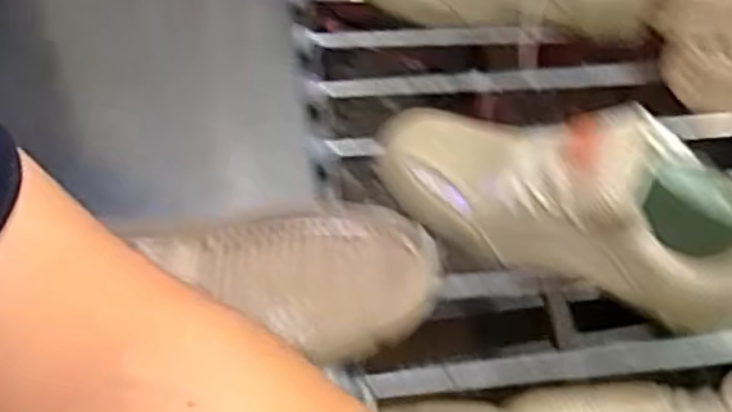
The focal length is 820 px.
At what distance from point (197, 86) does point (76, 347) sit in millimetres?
673

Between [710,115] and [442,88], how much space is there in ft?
0.75

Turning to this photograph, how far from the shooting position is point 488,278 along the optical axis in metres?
0.57

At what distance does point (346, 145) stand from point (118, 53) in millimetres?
330

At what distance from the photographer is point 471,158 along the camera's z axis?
55.5cm

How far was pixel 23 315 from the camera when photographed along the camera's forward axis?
214 mm

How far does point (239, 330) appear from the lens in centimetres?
24.4

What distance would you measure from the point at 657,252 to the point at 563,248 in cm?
5.8

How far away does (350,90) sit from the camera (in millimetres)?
694

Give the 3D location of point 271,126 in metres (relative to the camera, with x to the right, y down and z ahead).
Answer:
(-0.097, -0.084, 0.880)

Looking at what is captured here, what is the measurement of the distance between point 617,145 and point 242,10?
1.503 ft

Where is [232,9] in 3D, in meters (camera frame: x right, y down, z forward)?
(-0.129, -0.193, 0.821)

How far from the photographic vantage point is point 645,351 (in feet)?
1.75

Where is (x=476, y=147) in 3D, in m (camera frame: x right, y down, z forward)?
(0.077, -0.040, 0.559)

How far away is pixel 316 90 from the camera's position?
690 mm

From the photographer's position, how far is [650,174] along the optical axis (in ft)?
1.56

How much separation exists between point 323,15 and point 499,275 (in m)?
0.33

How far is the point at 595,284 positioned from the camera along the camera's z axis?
523 millimetres
